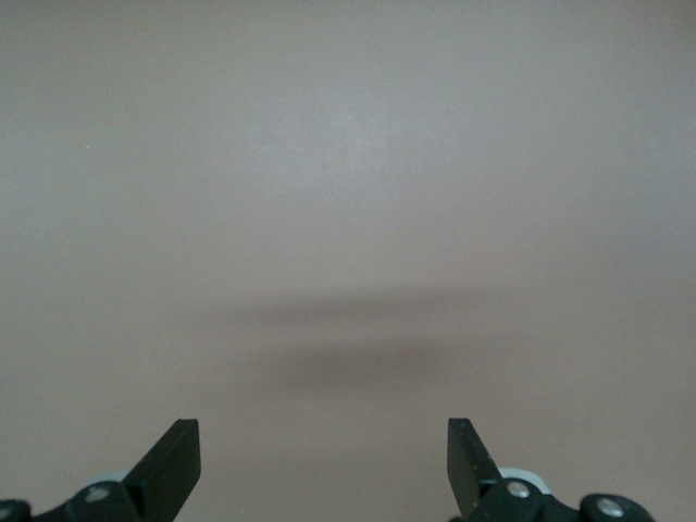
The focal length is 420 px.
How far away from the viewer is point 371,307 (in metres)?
0.554

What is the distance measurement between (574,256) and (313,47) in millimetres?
421

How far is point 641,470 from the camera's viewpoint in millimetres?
586

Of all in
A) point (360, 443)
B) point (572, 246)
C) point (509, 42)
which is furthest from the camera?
point (360, 443)

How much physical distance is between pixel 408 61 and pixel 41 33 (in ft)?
1.461

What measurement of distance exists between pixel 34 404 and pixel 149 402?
159mm

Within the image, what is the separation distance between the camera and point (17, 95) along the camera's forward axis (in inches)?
20.37

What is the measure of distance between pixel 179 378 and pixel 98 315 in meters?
0.136

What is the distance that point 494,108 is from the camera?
20.39 inches

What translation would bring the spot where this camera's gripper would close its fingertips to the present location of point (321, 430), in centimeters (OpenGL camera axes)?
(-3.1, -16.4, -41.5)

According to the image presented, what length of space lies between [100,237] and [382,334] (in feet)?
1.271

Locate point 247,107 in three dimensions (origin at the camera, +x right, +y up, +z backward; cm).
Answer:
(-12.8, 19.6, -51.8)

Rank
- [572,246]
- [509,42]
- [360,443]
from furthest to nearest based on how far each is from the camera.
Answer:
1. [360,443]
2. [572,246]
3. [509,42]

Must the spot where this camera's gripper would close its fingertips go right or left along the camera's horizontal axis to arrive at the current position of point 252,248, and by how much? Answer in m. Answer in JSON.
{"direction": "left", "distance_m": 0.117}

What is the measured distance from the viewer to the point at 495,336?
55.9cm

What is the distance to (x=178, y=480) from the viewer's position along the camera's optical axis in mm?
132

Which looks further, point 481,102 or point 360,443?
point 360,443

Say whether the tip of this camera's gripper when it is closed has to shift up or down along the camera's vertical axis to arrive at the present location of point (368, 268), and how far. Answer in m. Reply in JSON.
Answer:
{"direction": "up", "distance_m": 0.059}

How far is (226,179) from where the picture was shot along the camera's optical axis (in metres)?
0.531

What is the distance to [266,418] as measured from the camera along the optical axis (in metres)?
0.577

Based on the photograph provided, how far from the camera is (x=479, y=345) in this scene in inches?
22.09

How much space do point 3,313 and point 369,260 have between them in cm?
49.1

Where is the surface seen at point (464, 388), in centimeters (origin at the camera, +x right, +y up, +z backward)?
(15.4, -16.7, -57.0)

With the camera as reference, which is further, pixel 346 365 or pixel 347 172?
pixel 346 365

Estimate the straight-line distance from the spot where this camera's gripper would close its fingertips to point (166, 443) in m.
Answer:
0.059

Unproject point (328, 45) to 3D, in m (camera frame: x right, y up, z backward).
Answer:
(-0.027, 0.268, -0.508)
